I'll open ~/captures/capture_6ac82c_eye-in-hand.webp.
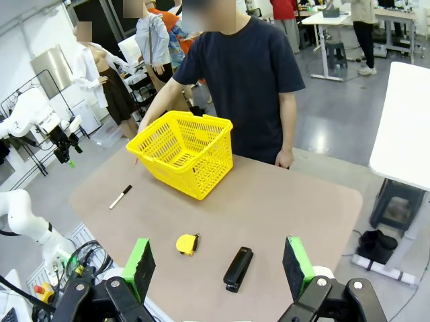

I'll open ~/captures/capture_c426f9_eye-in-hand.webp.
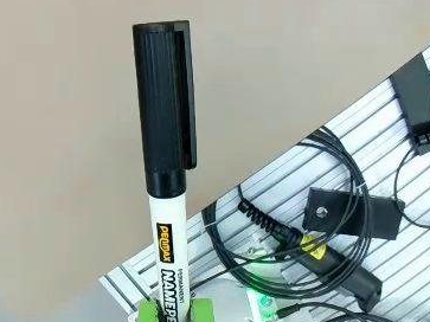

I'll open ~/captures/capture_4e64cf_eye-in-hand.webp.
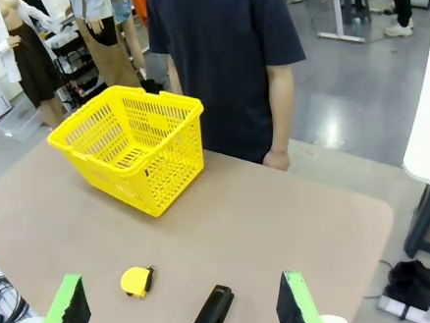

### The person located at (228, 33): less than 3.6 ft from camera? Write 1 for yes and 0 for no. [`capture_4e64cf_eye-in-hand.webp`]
1

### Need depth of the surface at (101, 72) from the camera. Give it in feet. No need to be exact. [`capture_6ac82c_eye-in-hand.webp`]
Close to 8 ft.

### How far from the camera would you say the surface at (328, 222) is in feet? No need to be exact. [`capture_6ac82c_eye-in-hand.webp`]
Estimated at 2 ft.

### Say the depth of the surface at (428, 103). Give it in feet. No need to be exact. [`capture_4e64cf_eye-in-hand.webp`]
About 3 ft.

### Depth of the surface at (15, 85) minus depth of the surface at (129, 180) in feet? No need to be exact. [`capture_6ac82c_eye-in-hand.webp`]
6 ft, approximately.

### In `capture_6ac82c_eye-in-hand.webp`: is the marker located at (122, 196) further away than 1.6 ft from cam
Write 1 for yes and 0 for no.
1

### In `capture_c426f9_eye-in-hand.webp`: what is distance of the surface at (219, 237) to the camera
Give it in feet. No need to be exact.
Estimated at 2 ft.

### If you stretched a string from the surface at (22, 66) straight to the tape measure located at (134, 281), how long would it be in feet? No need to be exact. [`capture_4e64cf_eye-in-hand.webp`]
Roughly 7 ft.

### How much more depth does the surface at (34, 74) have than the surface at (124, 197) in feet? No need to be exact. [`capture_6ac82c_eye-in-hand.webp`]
Around 6 ft, I think.

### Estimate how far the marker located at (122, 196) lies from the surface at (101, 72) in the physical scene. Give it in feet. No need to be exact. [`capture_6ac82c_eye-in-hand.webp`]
Around 6 ft, point to point.

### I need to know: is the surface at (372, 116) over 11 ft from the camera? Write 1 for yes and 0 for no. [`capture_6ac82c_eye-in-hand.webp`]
0

